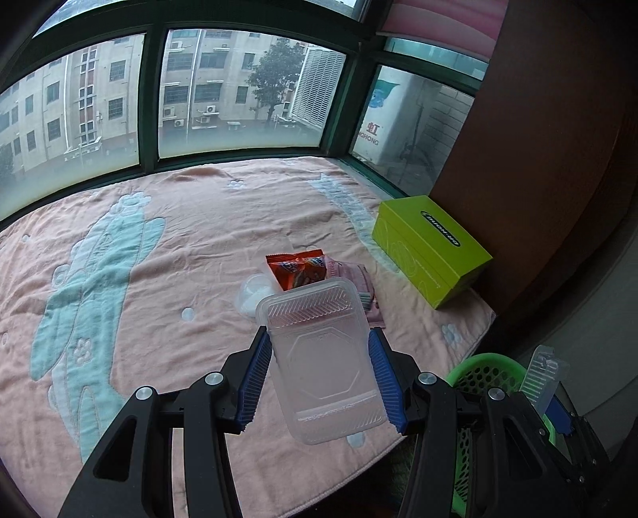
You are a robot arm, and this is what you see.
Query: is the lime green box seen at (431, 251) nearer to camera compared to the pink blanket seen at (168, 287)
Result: no
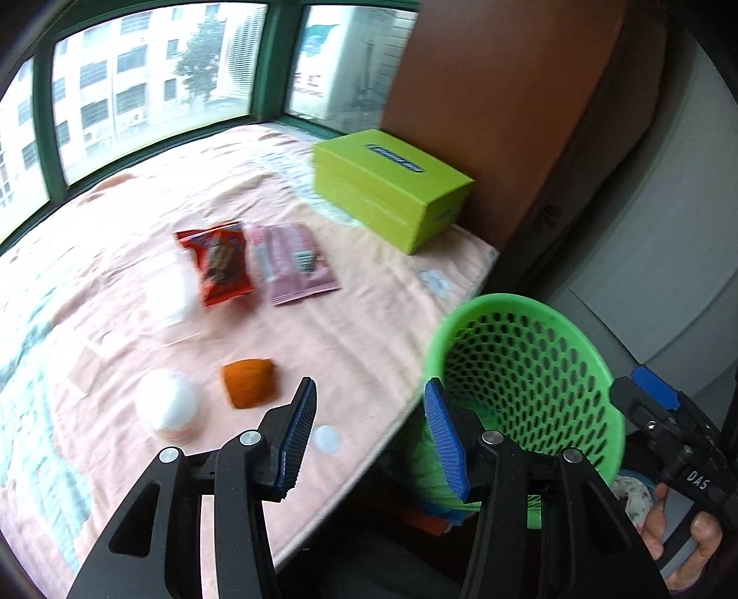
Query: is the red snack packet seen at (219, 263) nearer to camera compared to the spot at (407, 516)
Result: yes
